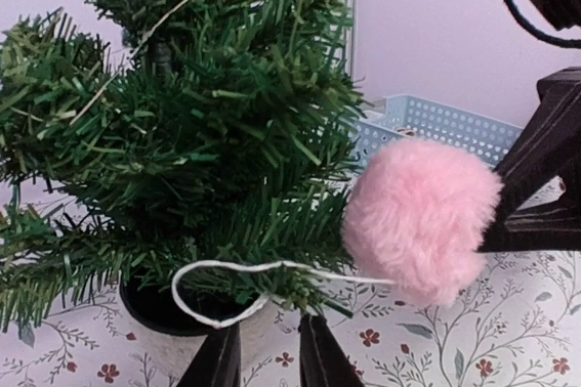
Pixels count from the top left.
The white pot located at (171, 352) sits 17.7 centimetres from the camera.
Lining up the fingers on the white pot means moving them 5.8 centimetres to the left and 9.5 centimetres down.
